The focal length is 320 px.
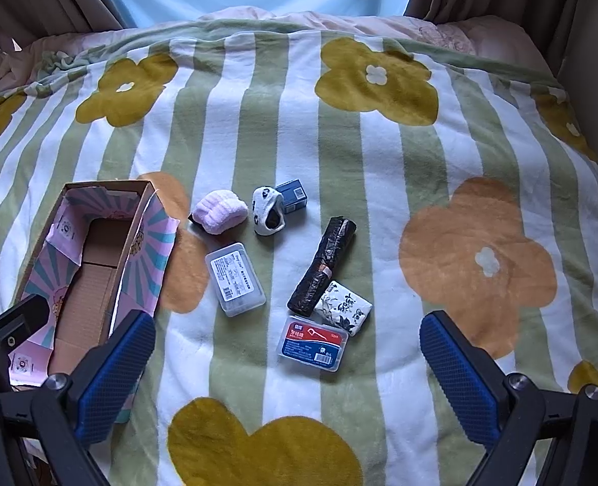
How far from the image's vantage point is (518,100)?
1.555 feet

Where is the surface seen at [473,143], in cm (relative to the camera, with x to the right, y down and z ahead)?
(27.2, -14.8, 41.9)

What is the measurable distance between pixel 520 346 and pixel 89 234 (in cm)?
62.2

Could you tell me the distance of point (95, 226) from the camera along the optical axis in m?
0.41

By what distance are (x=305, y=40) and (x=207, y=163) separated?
320mm

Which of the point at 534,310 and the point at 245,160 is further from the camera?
the point at 245,160

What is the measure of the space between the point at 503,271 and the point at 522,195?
125mm

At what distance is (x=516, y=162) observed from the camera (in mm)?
394

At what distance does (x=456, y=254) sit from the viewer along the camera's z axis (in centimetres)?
38.0

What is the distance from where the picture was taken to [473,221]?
0.39 metres

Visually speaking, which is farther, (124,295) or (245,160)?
(245,160)

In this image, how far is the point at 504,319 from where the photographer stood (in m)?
0.34

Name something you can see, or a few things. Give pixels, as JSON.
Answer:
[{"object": "clear plastic case", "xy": [234, 278]}, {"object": "pink rolled cloth", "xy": [219, 211]}, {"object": "floss-pick box", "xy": [312, 344]}, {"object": "black roll", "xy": [323, 267]}, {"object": "striped flowered blanket", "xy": [388, 162]}, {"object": "small blue box", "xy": [292, 196]}]

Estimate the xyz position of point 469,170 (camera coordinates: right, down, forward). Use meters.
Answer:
(0.255, -0.102, 0.411)

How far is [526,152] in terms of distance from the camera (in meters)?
0.39

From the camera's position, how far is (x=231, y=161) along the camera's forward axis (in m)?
0.47

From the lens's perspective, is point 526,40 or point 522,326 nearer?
point 522,326

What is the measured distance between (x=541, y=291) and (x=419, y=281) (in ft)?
0.62
